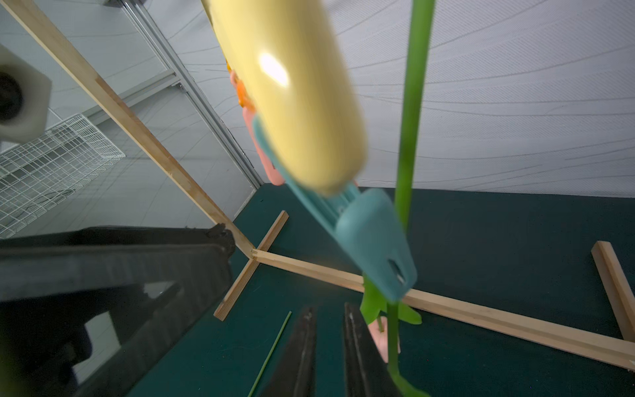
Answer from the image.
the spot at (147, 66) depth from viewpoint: 22.4 in
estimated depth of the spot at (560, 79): 12.3 in
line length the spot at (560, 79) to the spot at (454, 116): 5.3 in
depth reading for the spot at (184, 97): 25.2 in
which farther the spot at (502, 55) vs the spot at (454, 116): the spot at (454, 116)
